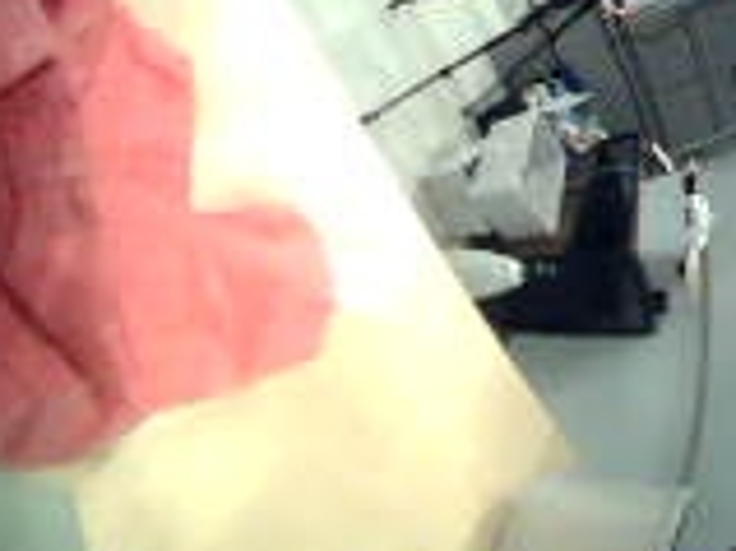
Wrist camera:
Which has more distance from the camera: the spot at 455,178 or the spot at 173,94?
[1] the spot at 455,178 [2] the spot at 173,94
1
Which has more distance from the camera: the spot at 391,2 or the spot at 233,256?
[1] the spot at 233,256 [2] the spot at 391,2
2
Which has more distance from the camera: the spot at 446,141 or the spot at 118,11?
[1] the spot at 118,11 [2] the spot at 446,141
2
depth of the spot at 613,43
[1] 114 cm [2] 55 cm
1
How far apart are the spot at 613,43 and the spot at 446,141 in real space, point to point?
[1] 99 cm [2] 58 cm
1
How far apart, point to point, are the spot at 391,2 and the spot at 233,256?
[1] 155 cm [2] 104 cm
1
